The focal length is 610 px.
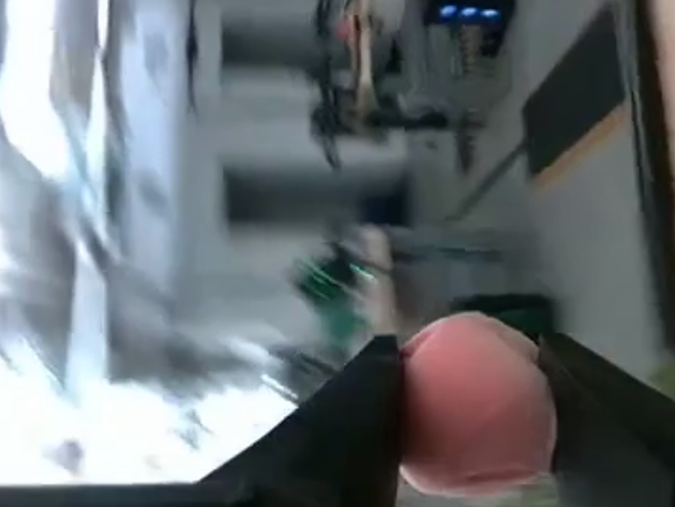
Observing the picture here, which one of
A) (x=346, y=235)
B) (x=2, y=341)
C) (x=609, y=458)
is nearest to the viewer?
(x=609, y=458)

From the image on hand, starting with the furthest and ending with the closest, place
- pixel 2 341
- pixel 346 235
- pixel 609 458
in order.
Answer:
pixel 346 235 → pixel 2 341 → pixel 609 458

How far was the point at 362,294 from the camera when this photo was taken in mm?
3663

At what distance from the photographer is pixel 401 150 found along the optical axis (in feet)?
12.599

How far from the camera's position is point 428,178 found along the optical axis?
384.0 centimetres

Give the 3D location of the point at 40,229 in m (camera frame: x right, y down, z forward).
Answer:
(-1.543, -0.124, 3.407)

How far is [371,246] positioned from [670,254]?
3.218m

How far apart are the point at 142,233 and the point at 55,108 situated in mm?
821

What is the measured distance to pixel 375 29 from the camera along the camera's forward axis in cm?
366.6

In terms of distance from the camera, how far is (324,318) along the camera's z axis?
144.12 inches

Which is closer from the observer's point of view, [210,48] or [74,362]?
[74,362]

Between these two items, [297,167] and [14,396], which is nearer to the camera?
[14,396]

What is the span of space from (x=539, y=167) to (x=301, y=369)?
1907 mm

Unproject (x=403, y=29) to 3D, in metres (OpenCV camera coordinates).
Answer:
(0.405, -1.350, 3.667)

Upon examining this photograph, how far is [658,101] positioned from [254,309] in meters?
3.525

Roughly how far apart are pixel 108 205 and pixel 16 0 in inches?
44.89

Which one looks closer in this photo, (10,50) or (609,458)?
(609,458)

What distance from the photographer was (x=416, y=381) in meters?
0.094

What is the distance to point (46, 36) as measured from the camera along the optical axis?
11.220 feet

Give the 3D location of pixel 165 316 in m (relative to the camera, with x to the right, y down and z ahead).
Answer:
(-1.021, 0.382, 3.832)

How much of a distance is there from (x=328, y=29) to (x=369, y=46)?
1.017ft

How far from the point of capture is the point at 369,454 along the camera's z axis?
0.069m

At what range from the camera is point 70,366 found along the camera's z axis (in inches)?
137.64
